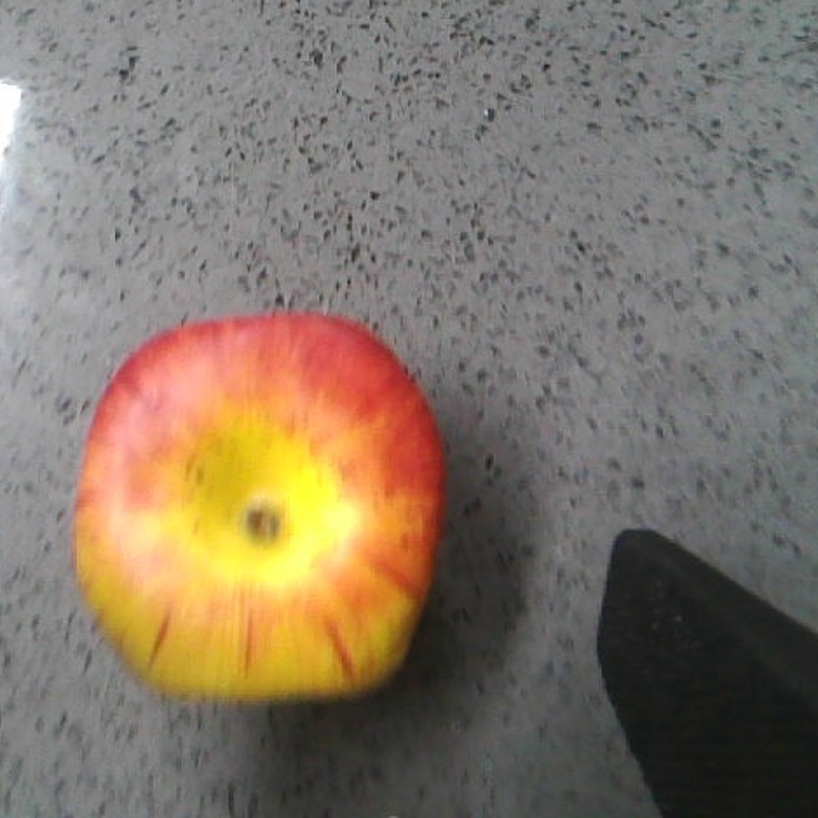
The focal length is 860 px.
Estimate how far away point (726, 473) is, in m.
0.206
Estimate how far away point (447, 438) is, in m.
0.207
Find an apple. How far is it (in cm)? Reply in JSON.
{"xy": [259, 508], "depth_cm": 14.1}
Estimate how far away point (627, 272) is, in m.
0.212
